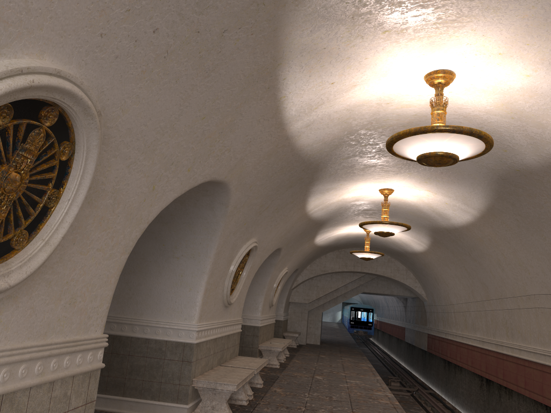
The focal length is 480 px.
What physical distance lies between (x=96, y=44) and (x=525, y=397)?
10.2 meters

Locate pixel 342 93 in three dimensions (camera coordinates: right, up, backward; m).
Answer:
(0.70, 1.18, -4.99)

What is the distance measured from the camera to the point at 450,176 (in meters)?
7.86

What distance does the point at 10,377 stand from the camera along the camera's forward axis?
2704mm

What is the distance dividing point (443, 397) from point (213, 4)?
1601cm

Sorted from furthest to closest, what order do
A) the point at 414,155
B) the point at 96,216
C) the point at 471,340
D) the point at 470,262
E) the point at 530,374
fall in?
the point at 471,340, the point at 470,262, the point at 530,374, the point at 414,155, the point at 96,216

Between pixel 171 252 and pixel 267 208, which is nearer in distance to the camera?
pixel 171 252

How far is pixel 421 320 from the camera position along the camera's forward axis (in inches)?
793

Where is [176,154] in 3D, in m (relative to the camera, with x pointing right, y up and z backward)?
(-0.81, 0.43, -3.91)

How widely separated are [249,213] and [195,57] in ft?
12.7

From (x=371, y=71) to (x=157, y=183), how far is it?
234cm

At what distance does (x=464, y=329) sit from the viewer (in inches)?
534

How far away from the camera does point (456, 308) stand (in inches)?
561

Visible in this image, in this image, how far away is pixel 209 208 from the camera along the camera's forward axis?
6.02 metres

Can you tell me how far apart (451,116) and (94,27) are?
4578 mm

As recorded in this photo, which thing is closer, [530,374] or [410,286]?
[530,374]

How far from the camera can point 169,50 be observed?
2924 mm

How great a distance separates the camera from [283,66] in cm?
401

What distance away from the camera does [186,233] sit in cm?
636

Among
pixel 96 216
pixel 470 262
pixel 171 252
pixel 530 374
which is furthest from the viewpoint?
pixel 470 262

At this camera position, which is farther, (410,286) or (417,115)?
(410,286)

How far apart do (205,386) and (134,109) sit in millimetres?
4462

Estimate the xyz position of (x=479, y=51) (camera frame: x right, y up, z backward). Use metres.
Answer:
(1.86, 1.41, -4.34)
